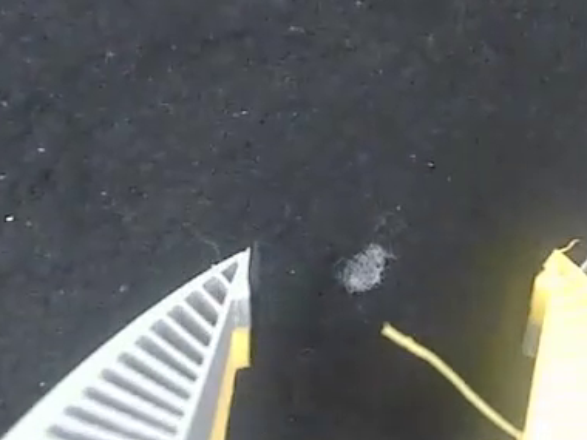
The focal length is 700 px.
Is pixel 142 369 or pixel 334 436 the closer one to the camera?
pixel 142 369

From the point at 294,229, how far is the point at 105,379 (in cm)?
6.8

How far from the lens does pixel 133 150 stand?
153mm

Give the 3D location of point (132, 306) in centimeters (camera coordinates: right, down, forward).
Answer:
(-3.4, 1.8, 15.3)

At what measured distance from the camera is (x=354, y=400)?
162mm

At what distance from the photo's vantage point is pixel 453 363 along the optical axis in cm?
16.7

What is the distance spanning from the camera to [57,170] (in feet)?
0.49

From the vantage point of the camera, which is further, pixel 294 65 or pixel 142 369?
pixel 294 65

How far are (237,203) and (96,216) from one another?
0.03 metres

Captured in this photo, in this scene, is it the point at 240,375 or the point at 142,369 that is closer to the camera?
the point at 142,369

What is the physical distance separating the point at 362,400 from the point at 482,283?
40mm

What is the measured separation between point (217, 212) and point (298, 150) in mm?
23

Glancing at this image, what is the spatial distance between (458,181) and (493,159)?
11 millimetres

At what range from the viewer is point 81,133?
151mm

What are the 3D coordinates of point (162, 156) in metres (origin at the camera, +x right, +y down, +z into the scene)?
(-0.028, -0.014, 0.154)

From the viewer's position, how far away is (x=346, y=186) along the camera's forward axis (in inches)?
6.35

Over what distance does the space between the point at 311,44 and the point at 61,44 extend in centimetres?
5.4

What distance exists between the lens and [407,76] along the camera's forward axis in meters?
0.16

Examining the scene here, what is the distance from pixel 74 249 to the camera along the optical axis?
0.494ft

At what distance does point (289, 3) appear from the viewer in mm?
159

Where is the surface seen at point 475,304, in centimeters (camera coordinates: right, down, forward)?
(4.3, 2.0, 16.7)
